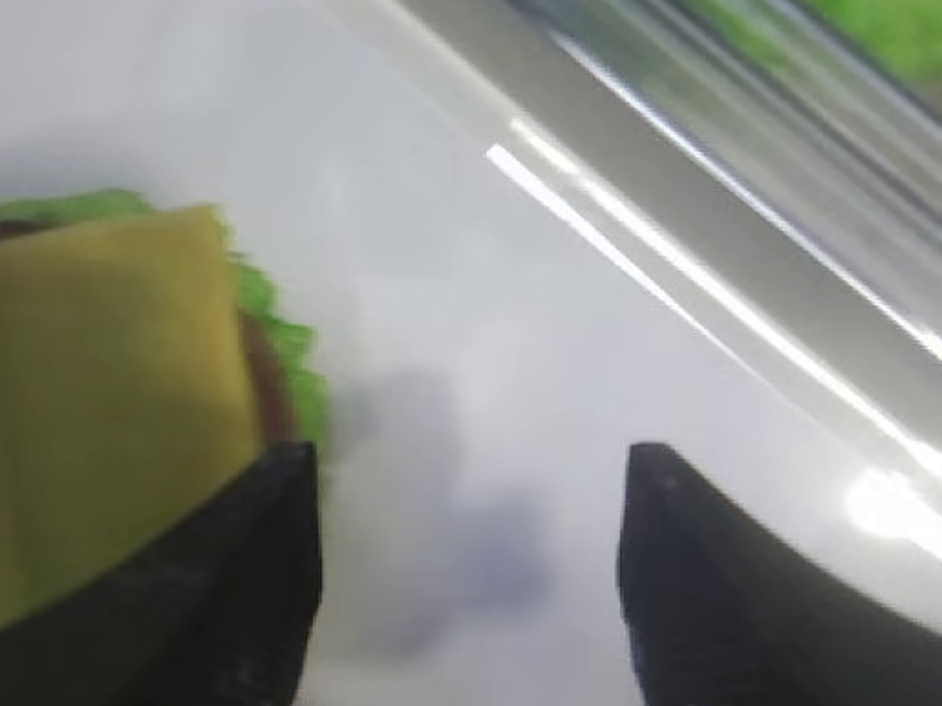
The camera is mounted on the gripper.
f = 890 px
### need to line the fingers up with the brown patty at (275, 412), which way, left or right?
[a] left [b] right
a

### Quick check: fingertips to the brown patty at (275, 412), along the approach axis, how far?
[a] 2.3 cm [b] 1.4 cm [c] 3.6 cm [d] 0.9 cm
c

